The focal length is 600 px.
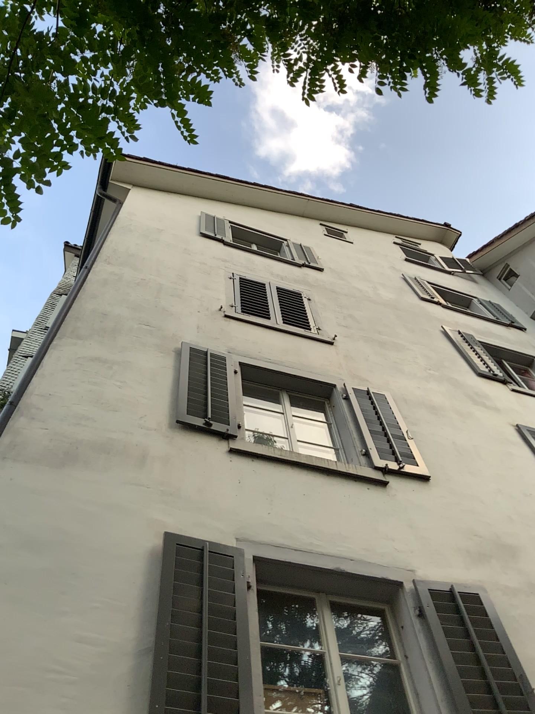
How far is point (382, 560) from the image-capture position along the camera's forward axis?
4.22m

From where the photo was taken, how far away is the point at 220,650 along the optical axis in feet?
10.4

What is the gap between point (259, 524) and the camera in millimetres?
4168

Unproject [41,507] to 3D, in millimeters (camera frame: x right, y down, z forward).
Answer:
(-1403, 940, 3688)

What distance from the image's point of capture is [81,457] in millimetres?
4164

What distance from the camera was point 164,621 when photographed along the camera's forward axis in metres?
3.25

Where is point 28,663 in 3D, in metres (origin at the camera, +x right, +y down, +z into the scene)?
(-1.16, 1.49, 2.88)

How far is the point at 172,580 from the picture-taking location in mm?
3475

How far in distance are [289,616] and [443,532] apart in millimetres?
1444

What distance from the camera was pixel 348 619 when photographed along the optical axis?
418 cm

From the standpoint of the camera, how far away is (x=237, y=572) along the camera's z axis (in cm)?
365

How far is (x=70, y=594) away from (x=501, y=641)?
2762 millimetres

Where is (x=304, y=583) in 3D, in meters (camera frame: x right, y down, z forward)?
(0.24, 1.53, 4.01)

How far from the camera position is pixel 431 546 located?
4.52 meters

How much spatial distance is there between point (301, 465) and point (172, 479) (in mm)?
1150
